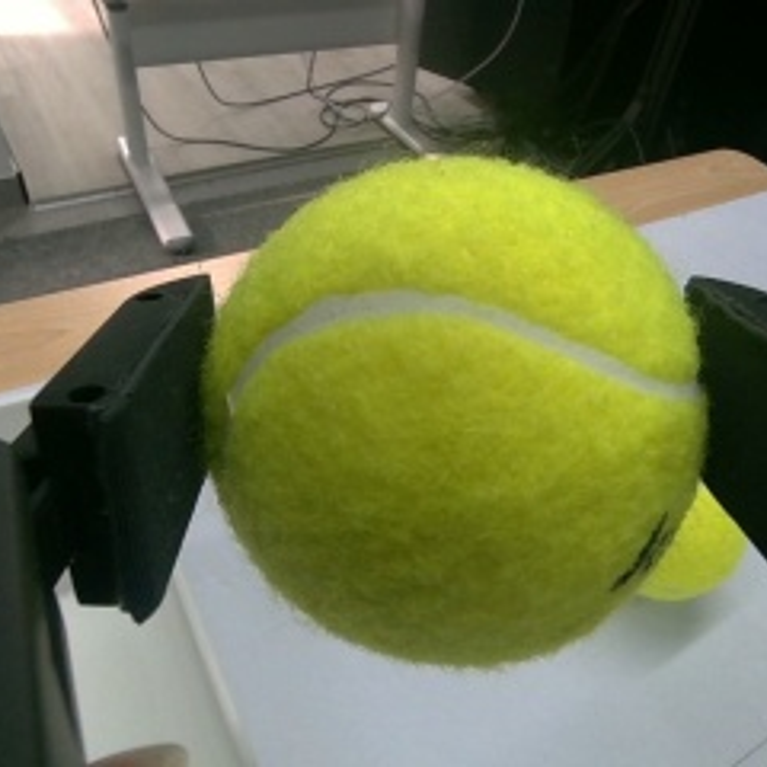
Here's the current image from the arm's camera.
The width across the ball works out to 2.7 inches.
